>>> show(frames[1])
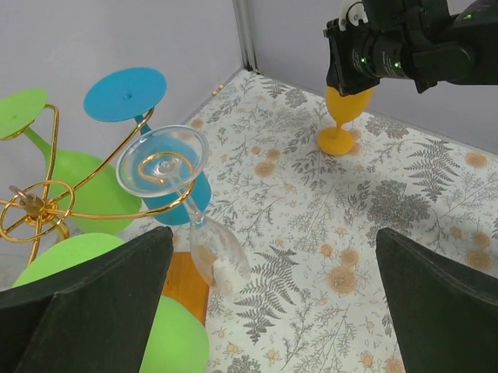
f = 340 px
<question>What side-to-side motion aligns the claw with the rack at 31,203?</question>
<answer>left: 18.3 cm</answer>
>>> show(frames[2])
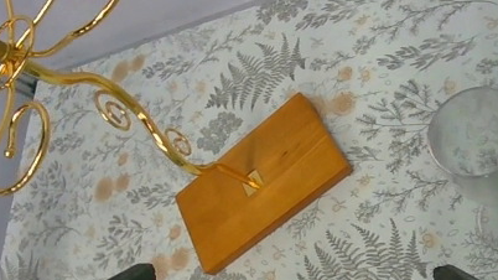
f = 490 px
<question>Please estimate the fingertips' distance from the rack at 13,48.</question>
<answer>27.9 cm</answer>
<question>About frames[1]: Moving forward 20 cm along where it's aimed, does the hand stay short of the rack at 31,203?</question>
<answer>no</answer>
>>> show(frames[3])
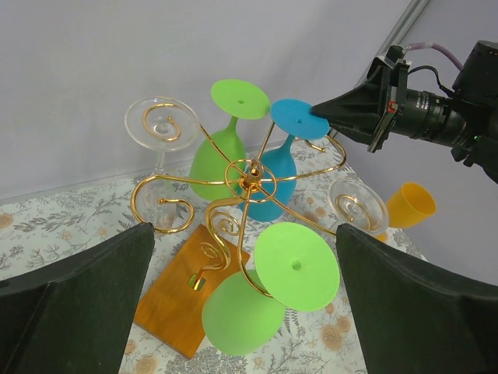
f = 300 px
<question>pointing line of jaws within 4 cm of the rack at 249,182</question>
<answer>no</answer>
